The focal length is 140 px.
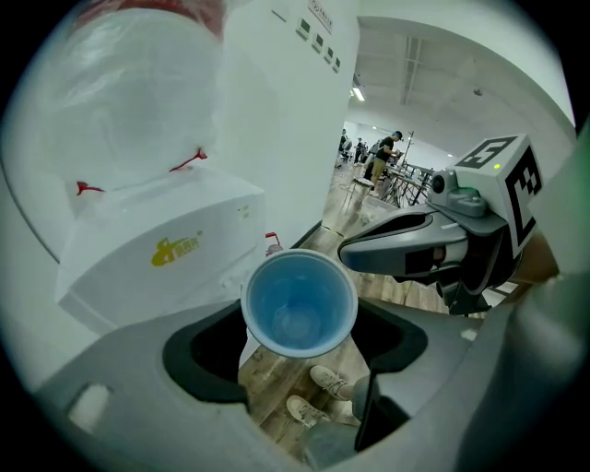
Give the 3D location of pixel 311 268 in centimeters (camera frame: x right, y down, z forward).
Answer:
(1.1, 2.9, 11.3)

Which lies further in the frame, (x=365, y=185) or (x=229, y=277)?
(x=365, y=185)

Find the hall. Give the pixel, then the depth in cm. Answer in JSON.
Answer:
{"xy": [383, 158], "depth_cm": 269.6}

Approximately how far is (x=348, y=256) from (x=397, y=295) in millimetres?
1337

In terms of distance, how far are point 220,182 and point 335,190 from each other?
3.034 m

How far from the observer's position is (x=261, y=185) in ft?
1.879

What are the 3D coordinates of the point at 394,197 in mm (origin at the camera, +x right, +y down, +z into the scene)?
(2513, -950, 3147)

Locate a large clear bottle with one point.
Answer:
[130, 102]

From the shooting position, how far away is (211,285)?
0.747 ft

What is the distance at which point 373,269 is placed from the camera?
0.107 metres

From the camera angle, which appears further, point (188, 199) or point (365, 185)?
point (365, 185)

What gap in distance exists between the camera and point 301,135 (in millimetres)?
637

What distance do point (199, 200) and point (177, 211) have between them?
3.0 centimetres

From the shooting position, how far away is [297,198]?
2.964 feet

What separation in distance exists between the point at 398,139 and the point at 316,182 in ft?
9.376

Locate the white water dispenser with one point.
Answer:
(158, 250)

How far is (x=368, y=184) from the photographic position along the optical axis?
2187 mm

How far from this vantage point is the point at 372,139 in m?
3.946

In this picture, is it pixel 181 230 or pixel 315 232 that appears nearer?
pixel 181 230

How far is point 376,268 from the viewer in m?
0.105
